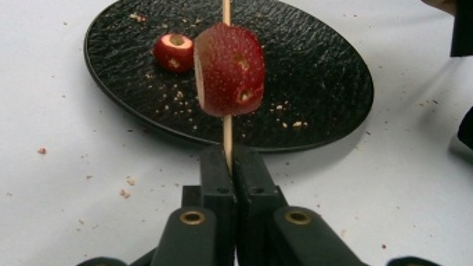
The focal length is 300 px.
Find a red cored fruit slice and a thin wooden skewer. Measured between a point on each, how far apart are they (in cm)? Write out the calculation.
Red cored fruit slice: at (230, 68), depth ≈ 8.4 cm
Thin wooden skewer: at (227, 119), depth ≈ 9.5 cm
Gap across the image ≈ 1.3 cm
Depth gap = 9.5 - 8.4 = 1.1 cm
Straight-line distance = sqrt(gap across the image^2 + depth gap^2) = sqrt(1.3^2 + 1.1^2) = 1.7 cm
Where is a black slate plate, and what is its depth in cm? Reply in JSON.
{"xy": [317, 101], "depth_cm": 20.4}
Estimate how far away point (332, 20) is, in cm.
33.0
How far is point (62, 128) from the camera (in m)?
0.179
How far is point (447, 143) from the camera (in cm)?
21.4
